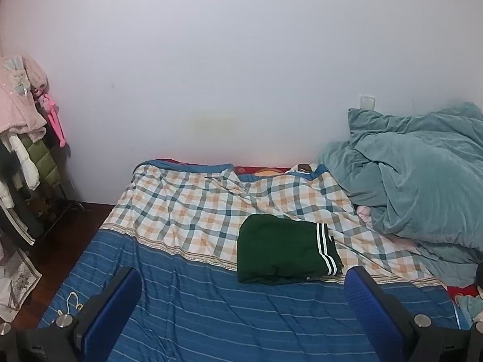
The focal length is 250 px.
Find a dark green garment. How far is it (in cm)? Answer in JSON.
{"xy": [282, 254], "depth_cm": 85.5}
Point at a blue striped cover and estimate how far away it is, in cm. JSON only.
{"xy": [240, 346], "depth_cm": 64.5}
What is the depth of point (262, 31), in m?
1.01
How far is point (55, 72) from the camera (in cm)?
120.5
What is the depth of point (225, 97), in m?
1.24
